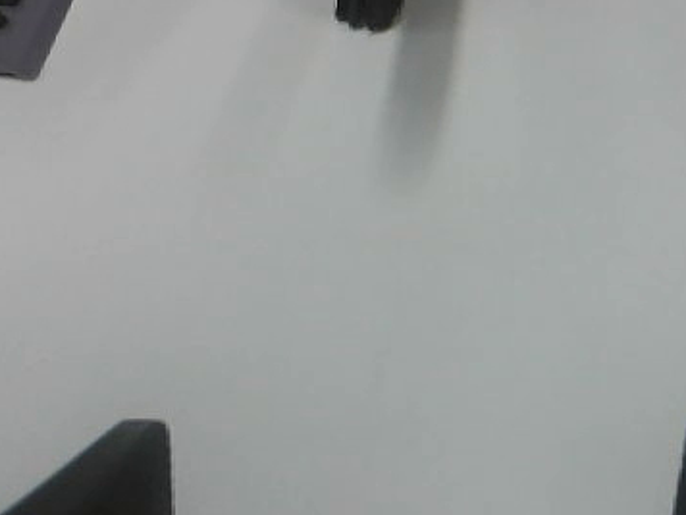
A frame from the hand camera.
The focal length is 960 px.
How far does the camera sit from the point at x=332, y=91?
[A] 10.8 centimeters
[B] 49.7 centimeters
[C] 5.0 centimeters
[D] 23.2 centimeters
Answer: B
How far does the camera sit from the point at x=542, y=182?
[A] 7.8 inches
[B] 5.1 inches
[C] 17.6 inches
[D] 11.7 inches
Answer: C
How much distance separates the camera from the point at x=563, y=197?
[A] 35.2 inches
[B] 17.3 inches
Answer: B
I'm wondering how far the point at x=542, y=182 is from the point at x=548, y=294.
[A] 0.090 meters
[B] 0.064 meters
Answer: B
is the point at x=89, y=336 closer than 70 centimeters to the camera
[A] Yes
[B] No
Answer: A
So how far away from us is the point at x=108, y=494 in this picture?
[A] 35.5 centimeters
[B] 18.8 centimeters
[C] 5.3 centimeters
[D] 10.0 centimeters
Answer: D
